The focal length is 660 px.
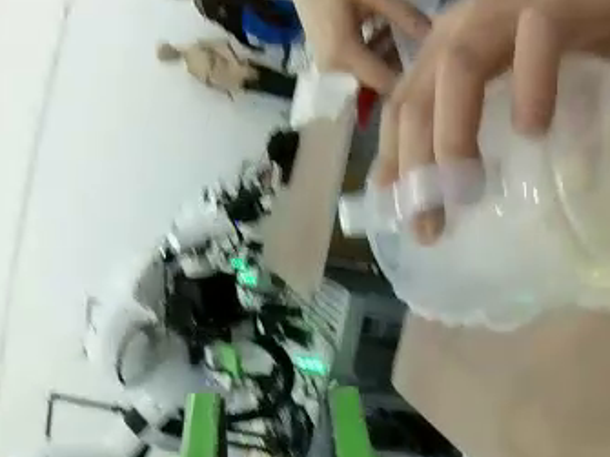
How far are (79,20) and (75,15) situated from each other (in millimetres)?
45

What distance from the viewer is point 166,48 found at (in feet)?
12.587

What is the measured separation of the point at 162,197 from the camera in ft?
13.353

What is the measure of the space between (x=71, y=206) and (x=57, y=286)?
529 mm

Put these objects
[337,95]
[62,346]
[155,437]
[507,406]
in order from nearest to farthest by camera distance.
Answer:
[507,406] < [155,437] < [337,95] < [62,346]

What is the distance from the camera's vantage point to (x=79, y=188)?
395.2cm

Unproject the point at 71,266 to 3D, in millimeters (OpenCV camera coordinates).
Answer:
(-1478, 237, 4004)

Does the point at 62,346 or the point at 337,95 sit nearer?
the point at 337,95

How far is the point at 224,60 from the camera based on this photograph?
3902 mm

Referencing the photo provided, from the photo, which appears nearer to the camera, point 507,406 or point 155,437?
point 507,406

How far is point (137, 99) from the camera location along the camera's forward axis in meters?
3.950

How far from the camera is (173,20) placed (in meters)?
3.934

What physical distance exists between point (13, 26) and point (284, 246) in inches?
101.73

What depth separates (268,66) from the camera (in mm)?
4122

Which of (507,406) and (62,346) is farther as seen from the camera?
(62,346)

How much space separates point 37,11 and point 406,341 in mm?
3623

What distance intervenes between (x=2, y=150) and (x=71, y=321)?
1.193 m

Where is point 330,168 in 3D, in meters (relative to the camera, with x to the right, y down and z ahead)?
(0.076, -0.177, 1.939)

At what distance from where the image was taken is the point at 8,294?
3928 mm

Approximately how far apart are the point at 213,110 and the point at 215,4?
76.7 cm

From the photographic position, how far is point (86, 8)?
3.818 m

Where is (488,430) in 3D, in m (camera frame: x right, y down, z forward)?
(0.220, 0.234, 0.732)

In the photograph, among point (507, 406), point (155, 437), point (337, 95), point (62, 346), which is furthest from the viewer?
point (62, 346)
